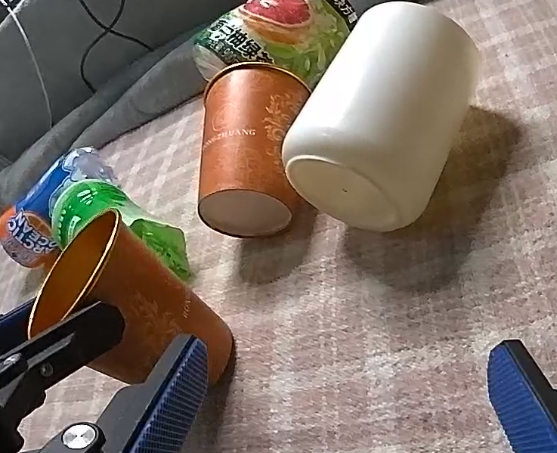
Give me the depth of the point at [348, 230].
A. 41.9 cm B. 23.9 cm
B
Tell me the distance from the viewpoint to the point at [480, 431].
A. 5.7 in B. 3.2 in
A
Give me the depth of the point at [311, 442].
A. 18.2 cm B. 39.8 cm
A
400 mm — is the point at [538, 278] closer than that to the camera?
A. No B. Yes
B
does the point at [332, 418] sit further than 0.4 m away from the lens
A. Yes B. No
B
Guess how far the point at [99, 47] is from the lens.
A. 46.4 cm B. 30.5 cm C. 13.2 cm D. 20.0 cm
A
